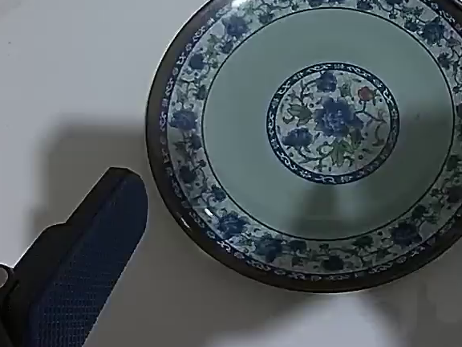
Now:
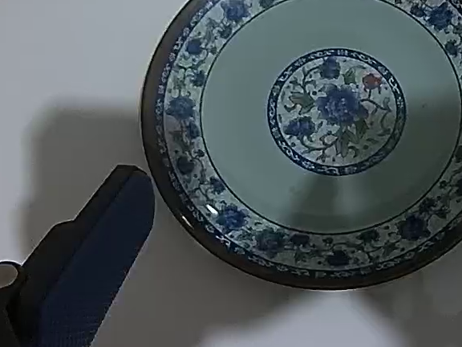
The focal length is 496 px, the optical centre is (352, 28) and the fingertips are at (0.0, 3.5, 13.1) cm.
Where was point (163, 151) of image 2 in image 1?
[166, 161]
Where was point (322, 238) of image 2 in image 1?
[318, 244]
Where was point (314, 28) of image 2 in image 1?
[312, 43]
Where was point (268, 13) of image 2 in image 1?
[267, 29]
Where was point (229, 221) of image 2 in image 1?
[230, 227]
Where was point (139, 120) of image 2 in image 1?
[144, 131]
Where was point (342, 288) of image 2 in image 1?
[337, 291]
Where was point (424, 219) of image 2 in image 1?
[416, 225]
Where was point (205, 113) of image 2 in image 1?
[207, 125]
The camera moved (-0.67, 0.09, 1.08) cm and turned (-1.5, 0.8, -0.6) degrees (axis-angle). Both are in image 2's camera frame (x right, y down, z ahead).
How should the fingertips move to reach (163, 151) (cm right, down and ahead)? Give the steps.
Same point in image 1: (166, 161)
Lens distortion: too large to triangulate
Estimated depth ≈ 23.2 cm
Right of the camera ≈ -9.5 cm
Down from the camera ≈ 6.2 cm
From the fingertips = (right, down, depth) − fingertips = (-9.5, 6.2, 23.2) − (0.0, 3.5, 13.1) = (-9.5, 2.7, 10.1) cm
If I closed now, would that point be between the fingertips? no
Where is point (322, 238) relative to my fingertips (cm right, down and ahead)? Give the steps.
Same point in image 1: (318, 244)
Lens distortion: large, but it has little effect on this depth
Without the rotation = (318, 244) rotated by (1.5, -0.8, 0.6) degrees = (309, 229)
Shift in x = 309 − 322 = -13 px
Pixels from centre = 309 − 352 = -43 px
Depth = (focal length × move right − pixels from centre × move ahead) ÷ shift = (496 × (-0.67) − (-43) × 1.08) ÷ (-13) = (-332.32 − (-46.44)) ÷ (-13) = -285.88 ÷ (-13) = 22.0 cm
Right of the camera ≈ -1.4 cm
Down from the camera ≈ 10.0 cm
From the fingertips = (right, down, depth) − fingertips = (-1.4, 10.0, 22.0) − (0.0, 3.5, 13.1) = (-1.4, 6.5, 8.9) cm
If I closed now, would that point be between the fingertips? no
